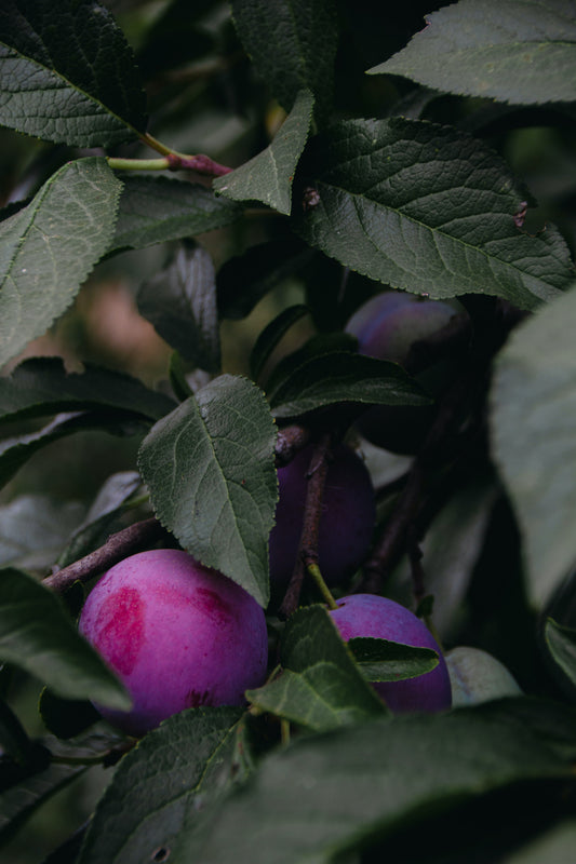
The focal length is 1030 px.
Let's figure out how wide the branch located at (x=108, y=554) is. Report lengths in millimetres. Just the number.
5

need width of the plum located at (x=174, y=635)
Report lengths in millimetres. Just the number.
41

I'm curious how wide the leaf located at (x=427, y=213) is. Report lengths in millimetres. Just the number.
39

